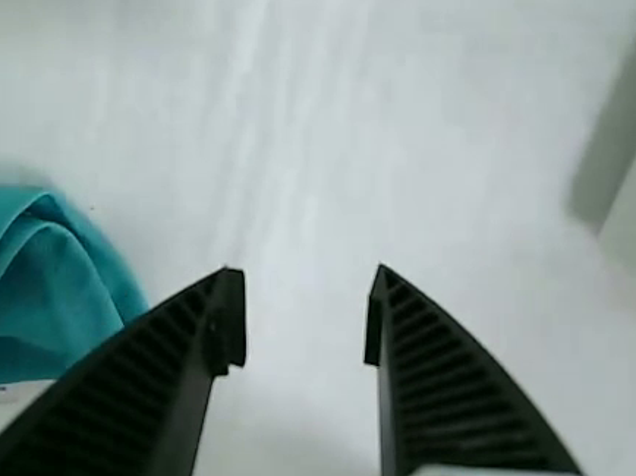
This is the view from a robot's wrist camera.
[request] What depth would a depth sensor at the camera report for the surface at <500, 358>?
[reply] roughly 230 millimeters
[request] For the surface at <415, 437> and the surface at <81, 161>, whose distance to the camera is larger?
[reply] the surface at <81, 161>
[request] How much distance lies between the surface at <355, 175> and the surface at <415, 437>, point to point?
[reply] roughly 104 millimeters
